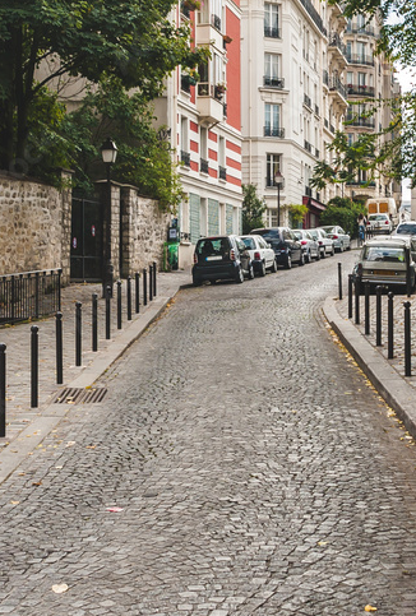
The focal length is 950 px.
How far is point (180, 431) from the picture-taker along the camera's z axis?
9156 mm

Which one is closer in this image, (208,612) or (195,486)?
(208,612)

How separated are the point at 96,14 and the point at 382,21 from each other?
6.49 meters

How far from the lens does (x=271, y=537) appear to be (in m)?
5.79

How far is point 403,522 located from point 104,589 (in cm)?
215

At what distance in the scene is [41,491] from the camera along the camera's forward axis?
7181 mm

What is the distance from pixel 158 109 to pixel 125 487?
3086 cm

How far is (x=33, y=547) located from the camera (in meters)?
5.78

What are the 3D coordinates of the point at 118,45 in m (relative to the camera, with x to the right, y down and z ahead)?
(-2.09, -6.11, 22.05)

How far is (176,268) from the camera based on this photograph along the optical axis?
35836 mm

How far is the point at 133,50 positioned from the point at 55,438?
1544cm

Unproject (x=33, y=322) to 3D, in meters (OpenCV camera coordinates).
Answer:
(-3.59, 0.28, 20.00)

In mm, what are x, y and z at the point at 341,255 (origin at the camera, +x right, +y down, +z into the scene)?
(7078, -2781, 50239)

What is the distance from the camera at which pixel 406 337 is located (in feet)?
38.7

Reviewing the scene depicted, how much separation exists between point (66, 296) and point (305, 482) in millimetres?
17453

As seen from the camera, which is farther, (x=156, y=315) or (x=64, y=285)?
(x=64, y=285)

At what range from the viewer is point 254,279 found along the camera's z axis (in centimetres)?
3180

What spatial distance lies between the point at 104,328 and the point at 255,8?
44891 mm

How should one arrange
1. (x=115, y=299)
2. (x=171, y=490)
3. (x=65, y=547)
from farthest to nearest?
1. (x=115, y=299)
2. (x=171, y=490)
3. (x=65, y=547)

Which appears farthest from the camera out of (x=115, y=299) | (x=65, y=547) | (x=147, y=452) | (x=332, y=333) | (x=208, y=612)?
(x=115, y=299)

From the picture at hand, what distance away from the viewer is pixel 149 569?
5.24m

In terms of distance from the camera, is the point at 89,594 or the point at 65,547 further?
the point at 65,547

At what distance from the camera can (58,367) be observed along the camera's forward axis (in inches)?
474
